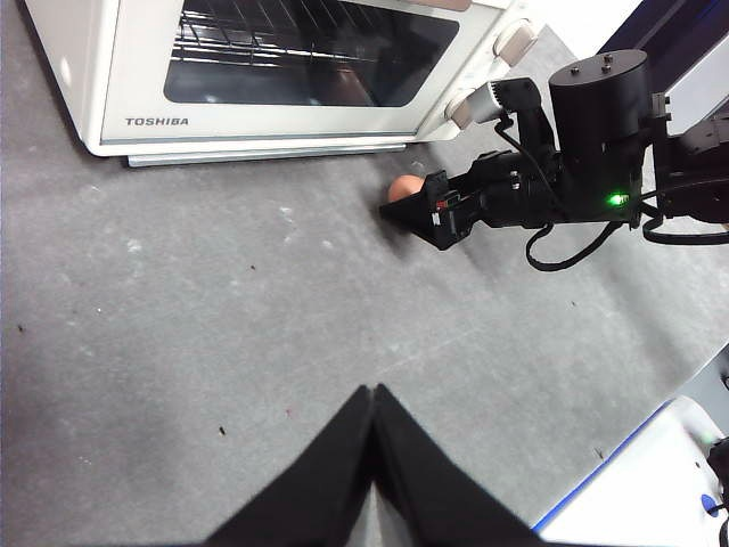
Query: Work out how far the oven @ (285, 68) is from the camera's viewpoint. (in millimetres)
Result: Roughly 366 mm
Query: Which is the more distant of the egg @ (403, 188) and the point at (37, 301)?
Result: The egg @ (403, 188)
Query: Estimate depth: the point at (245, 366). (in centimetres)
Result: Roughly 34.1 cm
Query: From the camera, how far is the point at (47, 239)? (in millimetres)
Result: Roughly 324 mm
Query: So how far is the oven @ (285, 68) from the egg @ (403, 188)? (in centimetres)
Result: Roughly 16.0 cm
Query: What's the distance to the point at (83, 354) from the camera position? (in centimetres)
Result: Roughly 29.8 cm
